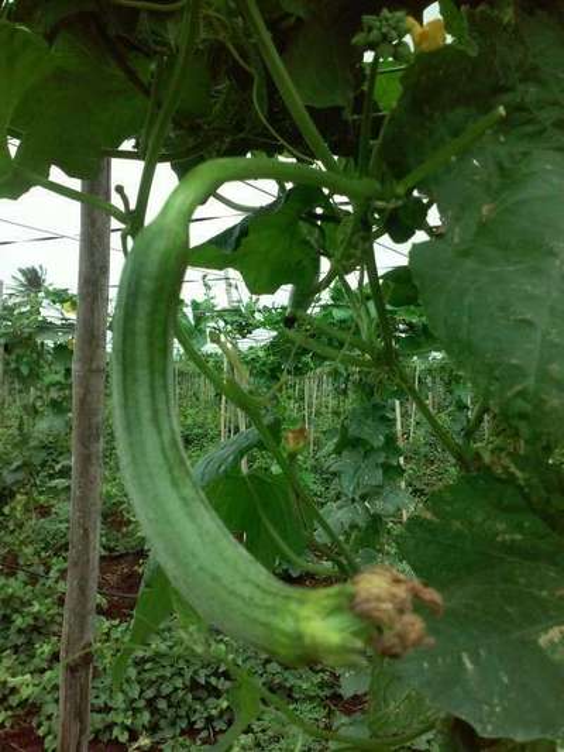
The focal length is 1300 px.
1. Estimate the camera's range to the green leaf at pixel x=76, y=110. In inches, please.
About 33.3 in
